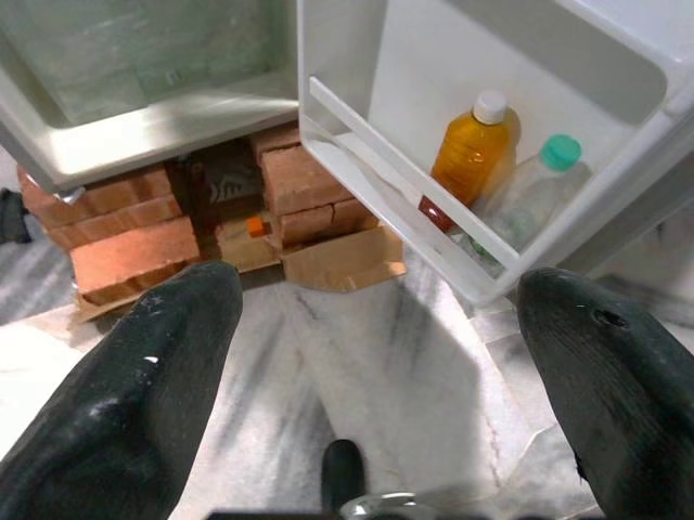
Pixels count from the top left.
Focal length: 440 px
<question>depth from camera for point [363, 176]
Use inches.</question>
<answer>Depth: 21.7 in.</answer>
<question>depth from camera for point [393, 63]
Use inches.</question>
<answer>Depth: 18.8 in.</answer>
<question>depth from camera for point [234, 490]
Use inches.</question>
<answer>Depth: 26.6 in.</answer>
<question>depth from camera for point [253, 17]
Use inches.</question>
<answer>Depth: 25.5 in.</answer>
<question>depth from camera for point [572, 329]
Use inches.</question>
<answer>Depth: 3.1 in.</answer>
